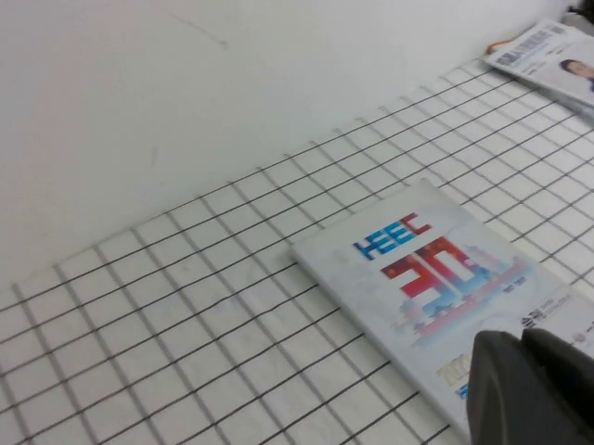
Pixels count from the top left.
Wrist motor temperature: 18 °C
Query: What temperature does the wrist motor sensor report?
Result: The wrist motor sensor reports 18 °C.
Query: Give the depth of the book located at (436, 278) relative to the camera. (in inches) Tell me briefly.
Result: It's about 24.7 inches away.
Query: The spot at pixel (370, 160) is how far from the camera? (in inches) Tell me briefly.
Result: 30.7 inches or so.
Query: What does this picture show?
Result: A pale surface with a dark grid of lines holds a flat, light-coloured item with red and blue print, with another printed item in the top right corner and a dark gripper at the lower right.
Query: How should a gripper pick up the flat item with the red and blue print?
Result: Grip it gently by an edge and keep it level so it doesn't bend or crease.
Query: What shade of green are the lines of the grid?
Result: They aren't green; they're dark grey.
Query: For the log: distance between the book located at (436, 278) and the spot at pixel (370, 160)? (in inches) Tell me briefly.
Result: Looks like 8.7 inches.
